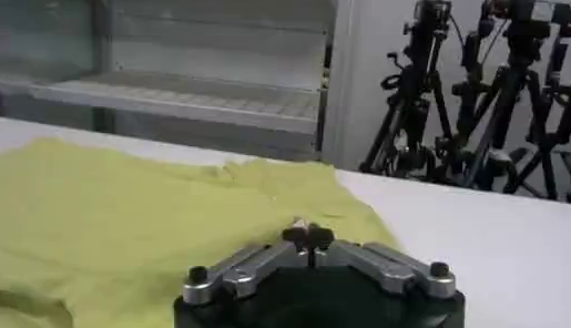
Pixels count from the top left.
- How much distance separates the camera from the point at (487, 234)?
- 38.7 cm or so.
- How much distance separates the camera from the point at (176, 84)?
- 127.7 cm or so.
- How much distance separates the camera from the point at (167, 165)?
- 49.7 cm or so.
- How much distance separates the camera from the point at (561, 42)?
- 100.7 cm or so.
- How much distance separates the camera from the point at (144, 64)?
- 142.5 cm or so.
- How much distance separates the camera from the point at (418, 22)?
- 95.5 cm or so.
